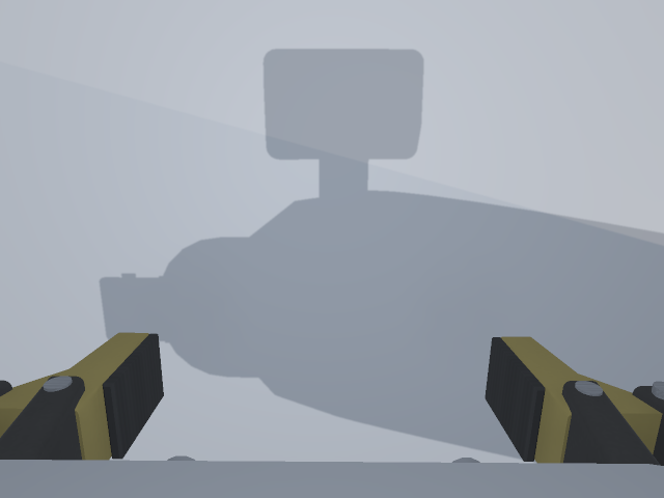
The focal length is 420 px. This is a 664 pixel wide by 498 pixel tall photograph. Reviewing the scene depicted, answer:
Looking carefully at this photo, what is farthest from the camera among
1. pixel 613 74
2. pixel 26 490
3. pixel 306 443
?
pixel 306 443

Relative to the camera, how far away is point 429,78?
0.414 feet

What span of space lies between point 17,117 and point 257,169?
7.4 centimetres

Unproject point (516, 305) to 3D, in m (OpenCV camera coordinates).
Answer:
(0.063, 0.019, 0.145)

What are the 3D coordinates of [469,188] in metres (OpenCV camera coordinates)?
(0.044, -0.019, 0.135)

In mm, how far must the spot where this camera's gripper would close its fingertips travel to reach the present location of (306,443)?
65

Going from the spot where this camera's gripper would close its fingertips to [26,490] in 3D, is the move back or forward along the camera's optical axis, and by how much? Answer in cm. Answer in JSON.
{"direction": "back", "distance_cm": 6.9}

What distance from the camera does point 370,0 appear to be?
12.1cm

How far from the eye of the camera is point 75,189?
5.24 inches

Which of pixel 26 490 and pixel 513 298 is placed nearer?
pixel 26 490

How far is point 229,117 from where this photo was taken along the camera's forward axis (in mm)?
128

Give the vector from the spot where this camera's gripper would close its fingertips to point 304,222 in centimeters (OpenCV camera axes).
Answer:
(-0.7, -3.9, 2.7)

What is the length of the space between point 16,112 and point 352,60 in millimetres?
102

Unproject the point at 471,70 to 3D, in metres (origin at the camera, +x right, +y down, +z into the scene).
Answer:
(0.042, -0.053, 0.126)

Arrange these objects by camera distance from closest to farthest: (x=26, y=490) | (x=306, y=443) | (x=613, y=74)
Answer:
(x=26, y=490) < (x=613, y=74) < (x=306, y=443)

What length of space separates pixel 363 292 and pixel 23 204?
11.3 centimetres

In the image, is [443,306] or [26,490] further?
[443,306]

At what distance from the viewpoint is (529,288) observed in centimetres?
14.3

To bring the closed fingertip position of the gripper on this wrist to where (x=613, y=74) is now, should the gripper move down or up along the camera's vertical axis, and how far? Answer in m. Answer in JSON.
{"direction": "up", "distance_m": 0.083}

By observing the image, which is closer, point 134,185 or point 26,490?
point 26,490

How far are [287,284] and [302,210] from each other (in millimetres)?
26

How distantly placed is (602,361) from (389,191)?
99 mm

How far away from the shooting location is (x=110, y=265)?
139 mm

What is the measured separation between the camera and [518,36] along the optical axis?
0.12m

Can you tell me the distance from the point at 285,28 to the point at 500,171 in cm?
7.8

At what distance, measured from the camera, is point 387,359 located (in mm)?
149

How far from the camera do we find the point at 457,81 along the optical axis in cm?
12.6
